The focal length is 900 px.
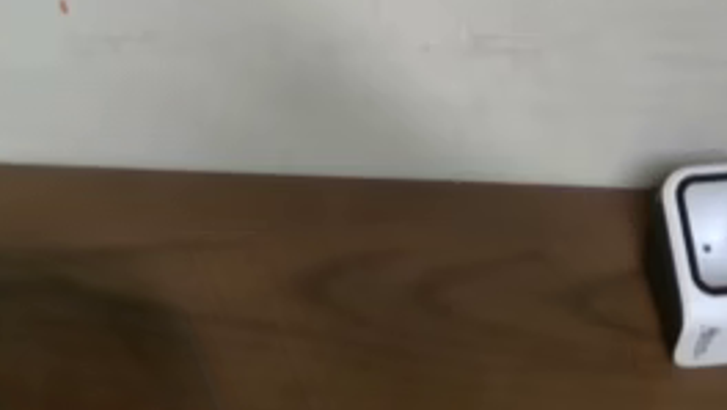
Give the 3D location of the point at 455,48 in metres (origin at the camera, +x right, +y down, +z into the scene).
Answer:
(0.063, -0.107, 0.612)

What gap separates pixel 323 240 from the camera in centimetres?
69.6

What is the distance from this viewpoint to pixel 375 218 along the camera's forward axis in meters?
0.709

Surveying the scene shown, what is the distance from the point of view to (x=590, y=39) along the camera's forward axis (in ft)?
1.961

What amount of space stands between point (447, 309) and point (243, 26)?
0.821 feet

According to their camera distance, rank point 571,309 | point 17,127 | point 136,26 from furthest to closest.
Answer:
1. point 17,127
2. point 571,309
3. point 136,26

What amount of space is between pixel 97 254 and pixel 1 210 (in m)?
0.095

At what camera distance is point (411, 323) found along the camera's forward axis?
0.654 metres

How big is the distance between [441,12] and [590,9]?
96 mm

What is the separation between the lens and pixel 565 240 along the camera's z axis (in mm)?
698

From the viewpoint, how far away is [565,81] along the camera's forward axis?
63.2 centimetres

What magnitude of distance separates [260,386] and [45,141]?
27.3 cm

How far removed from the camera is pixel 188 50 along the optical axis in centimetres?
62.9

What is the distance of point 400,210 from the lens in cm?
71.3

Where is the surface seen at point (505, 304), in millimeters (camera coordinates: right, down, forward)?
(105, 73, 664)

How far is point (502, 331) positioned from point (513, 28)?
0.216 m

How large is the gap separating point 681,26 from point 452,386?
28.7 centimetres

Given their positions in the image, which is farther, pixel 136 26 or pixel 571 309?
pixel 571 309

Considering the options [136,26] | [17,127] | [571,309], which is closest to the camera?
[136,26]

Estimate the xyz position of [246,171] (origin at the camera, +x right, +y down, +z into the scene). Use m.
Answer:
(-0.096, -0.027, 0.735)

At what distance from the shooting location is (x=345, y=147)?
0.706m

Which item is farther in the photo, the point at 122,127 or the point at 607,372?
the point at 122,127
